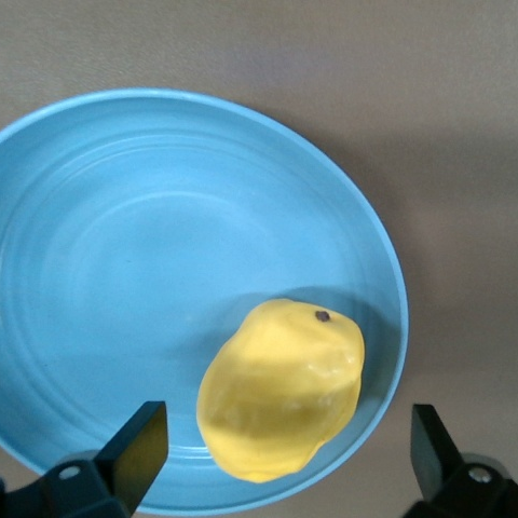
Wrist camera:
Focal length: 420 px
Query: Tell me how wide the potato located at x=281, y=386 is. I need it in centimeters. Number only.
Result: 7.9
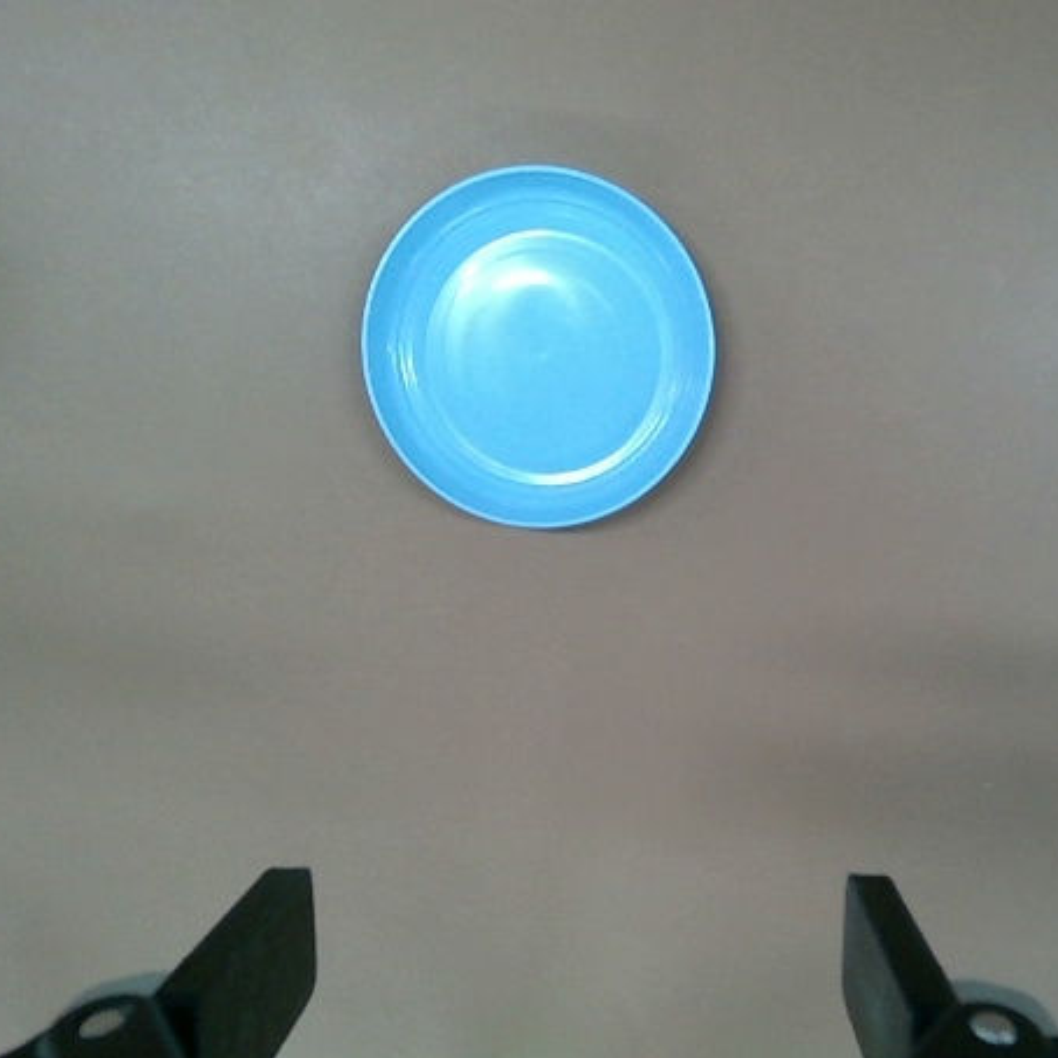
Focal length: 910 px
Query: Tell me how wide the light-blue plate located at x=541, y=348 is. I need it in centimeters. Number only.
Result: 20.1
